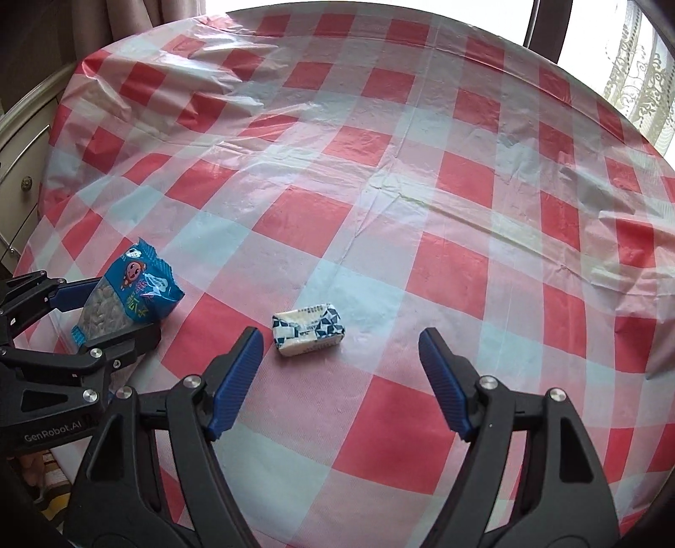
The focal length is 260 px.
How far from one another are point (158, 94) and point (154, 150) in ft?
0.282

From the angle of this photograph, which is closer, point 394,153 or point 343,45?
point 394,153

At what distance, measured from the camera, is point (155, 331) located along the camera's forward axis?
117mm

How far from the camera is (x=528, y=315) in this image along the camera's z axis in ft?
0.484

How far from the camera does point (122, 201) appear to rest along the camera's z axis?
19.3 centimetres

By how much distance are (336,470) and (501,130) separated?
33.8cm

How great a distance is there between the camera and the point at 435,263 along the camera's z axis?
0.169 meters

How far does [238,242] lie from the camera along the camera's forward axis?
6.70 inches

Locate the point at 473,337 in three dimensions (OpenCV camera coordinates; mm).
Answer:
(80, 46, 139)

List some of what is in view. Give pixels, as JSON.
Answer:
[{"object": "knob", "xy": [26, 182]}]

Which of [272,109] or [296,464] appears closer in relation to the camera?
[296,464]

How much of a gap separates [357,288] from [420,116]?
21.5 cm

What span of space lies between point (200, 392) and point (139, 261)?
4.42 inches

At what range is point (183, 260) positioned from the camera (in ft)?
0.518

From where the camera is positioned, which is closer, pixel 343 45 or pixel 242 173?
pixel 242 173

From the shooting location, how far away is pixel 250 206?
0.190 meters

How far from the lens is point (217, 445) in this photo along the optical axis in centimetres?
9.7

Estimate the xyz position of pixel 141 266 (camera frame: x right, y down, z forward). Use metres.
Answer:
(-0.125, 0.002, 0.127)
